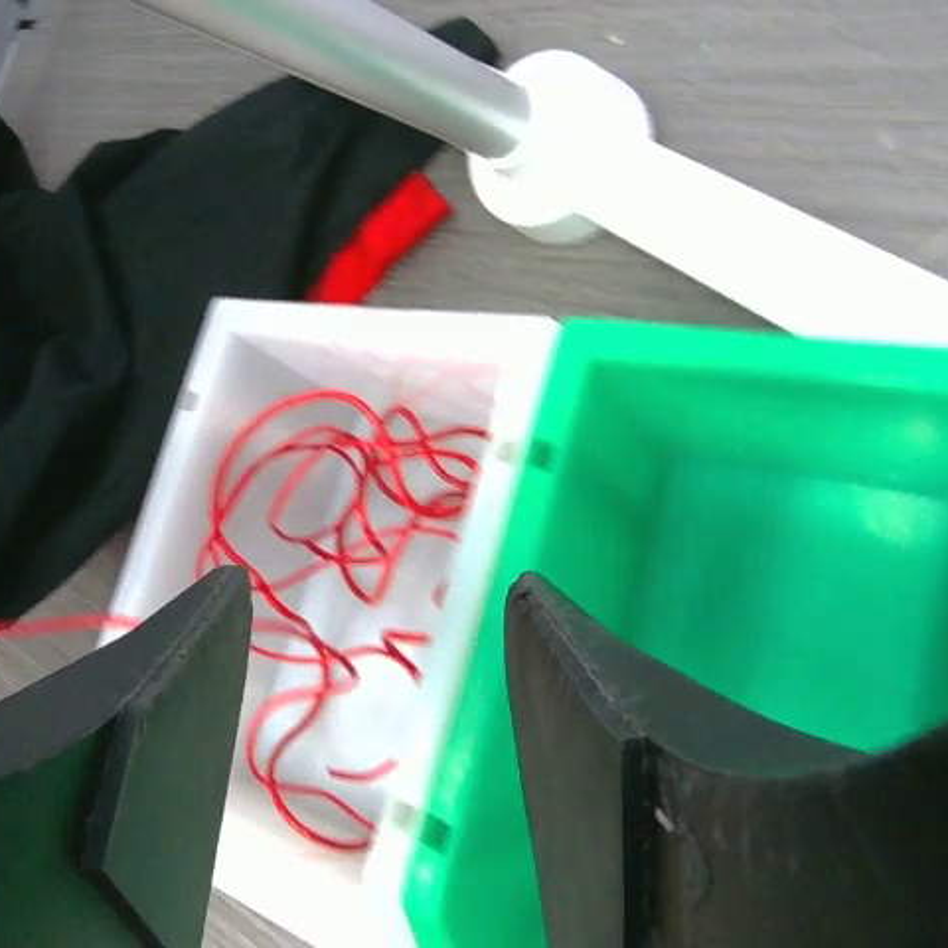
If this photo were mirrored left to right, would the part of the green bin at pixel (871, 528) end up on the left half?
Yes

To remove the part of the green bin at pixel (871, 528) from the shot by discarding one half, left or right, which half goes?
Right

